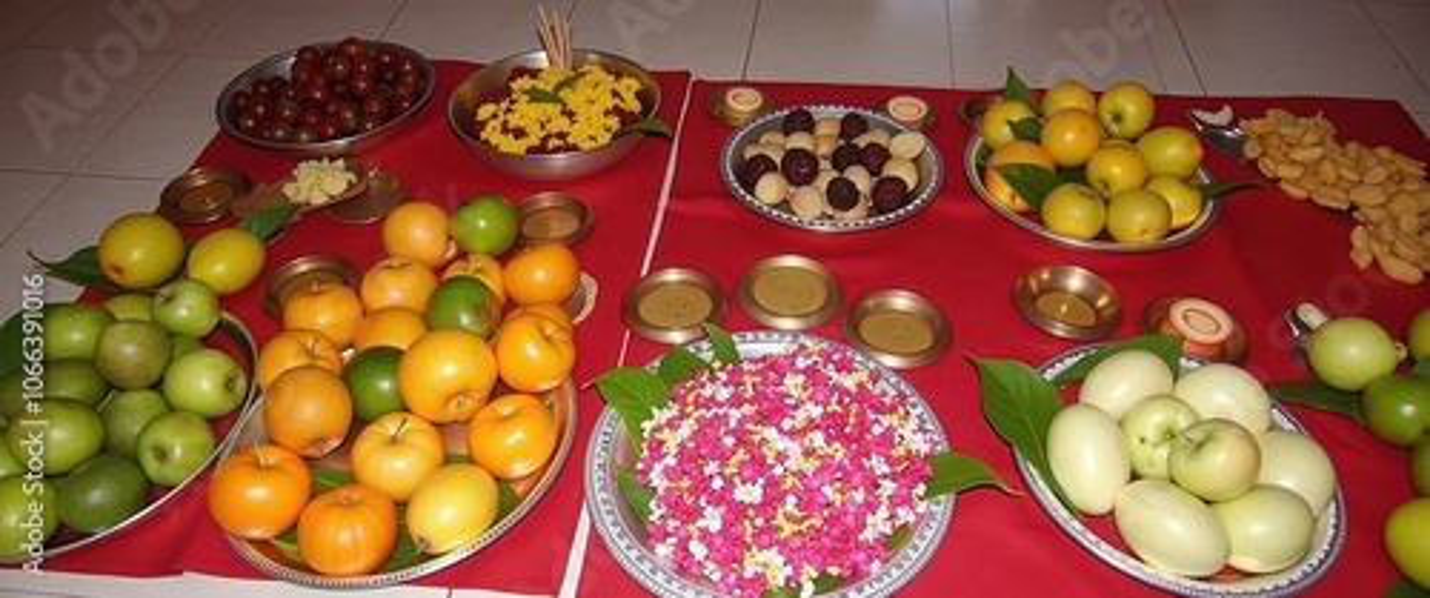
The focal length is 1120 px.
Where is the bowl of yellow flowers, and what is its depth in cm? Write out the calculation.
Position in the image: (556, 113)
Edges: (447, 118), (659, 104)
Apparent size = sqrt((659 - 447)^2 + (118 - 104)^2) = 212 px
True size ≈ 24.0 cm
Depth = focal length * true size / apparent size = 1120 * 24.0 / 212 = 126.8 cm
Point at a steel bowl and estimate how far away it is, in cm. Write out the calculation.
Position in the image: (547, 161)
Edges: (447, 121), (653, 115)
Apparent size = sqrt((653 - 447)^2 + (121 - 115)^2) = 206 px
True size ≈ 24.1 cm
Depth = focal length * true size / apparent size = 1120 * 24.1 / 206 = 131.0 cm
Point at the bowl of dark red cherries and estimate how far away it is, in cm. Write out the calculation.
Position in the image: (327, 98)
Edges: (218, 115), (436, 78)
Apparent size = sqrt((436 - 218)^2 + (115 - 78)^2) = 221 px
True size ≈ 25.8 cm
Depth = focal length * true size / apparent size = 1120 * 25.8 / 221 = 130.8 cm
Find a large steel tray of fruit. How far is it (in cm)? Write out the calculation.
Position in the image: (427, 565)
Edges: (235, 550), (570, 453)
Apparent size = sqrt((570 - 235)^2 + (550 - 453)^2) = 349 px
True size ≈ 26.9 cm
Depth = focal length * true size / apparent size = 1120 * 26.9 / 349 = 86.3 cm
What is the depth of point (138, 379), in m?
0.954
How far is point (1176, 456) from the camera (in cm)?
85.1
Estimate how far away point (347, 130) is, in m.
1.285
